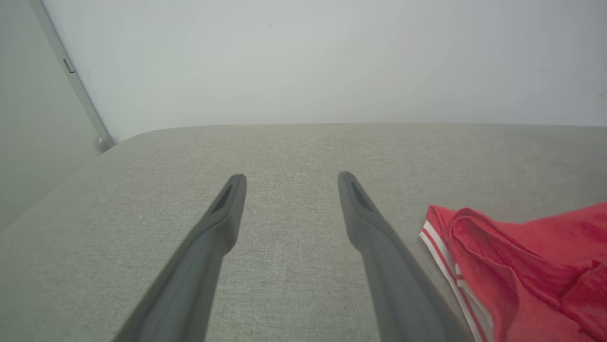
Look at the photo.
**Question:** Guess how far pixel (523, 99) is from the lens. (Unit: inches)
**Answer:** 23

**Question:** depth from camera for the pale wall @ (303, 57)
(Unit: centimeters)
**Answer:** 56

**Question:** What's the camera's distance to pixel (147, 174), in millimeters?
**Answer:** 320

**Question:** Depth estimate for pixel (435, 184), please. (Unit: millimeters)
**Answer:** 272

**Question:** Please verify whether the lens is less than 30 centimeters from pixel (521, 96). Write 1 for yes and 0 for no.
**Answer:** 0

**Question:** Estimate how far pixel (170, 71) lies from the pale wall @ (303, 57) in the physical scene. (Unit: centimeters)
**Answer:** 36

